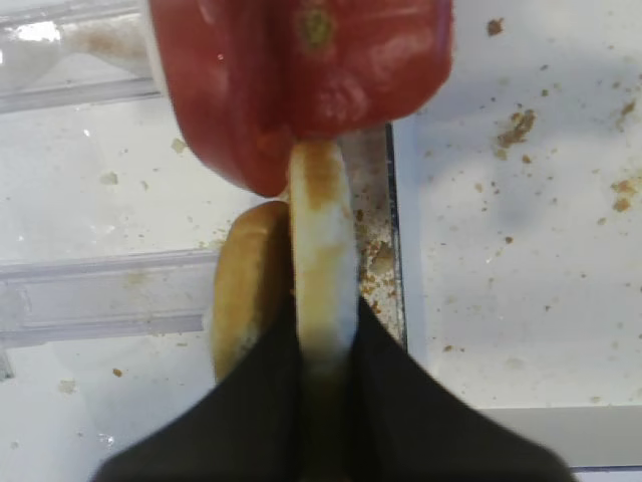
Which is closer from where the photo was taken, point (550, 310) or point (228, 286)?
point (228, 286)

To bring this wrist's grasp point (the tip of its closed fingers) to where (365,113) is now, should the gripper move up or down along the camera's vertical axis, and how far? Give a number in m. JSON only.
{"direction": "up", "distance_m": 0.056}

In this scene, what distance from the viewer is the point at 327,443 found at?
98mm

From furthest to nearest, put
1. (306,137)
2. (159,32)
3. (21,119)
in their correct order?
1. (21,119)
2. (306,137)
3. (159,32)

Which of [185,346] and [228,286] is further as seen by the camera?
[185,346]

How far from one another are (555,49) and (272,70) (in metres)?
0.099

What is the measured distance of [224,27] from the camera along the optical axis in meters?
0.113

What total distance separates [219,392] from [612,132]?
0.536 feet

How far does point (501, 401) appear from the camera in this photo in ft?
0.705

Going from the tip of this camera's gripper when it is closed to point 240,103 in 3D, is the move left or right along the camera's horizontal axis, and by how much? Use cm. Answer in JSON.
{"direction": "left", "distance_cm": 2.1}

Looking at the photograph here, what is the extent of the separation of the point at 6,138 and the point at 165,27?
5.02 inches

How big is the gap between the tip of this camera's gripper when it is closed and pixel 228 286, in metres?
0.029

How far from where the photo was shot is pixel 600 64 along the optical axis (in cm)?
16.7

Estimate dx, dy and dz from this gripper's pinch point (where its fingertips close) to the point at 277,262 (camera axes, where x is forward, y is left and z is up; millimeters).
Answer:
(16, 14, 15)

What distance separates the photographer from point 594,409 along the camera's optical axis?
0.210 meters

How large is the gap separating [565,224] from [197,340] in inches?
6.39

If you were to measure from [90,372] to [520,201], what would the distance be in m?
0.207

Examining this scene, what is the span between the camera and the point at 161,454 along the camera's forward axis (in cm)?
5.8

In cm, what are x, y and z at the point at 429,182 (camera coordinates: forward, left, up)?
(18.7, -4.1, 1.3)

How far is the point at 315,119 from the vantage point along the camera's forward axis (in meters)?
0.138

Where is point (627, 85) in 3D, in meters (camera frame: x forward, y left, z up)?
(0.169, -0.104, 0.045)

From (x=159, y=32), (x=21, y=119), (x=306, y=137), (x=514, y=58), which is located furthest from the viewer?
(x=21, y=119)

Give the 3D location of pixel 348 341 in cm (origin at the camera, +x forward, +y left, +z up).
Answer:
(9.4, -0.5, -2.4)

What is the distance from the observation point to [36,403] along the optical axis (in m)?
0.246

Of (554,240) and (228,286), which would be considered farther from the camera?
(554,240)

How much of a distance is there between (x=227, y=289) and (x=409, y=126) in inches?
3.61

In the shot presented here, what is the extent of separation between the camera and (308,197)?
10.0cm
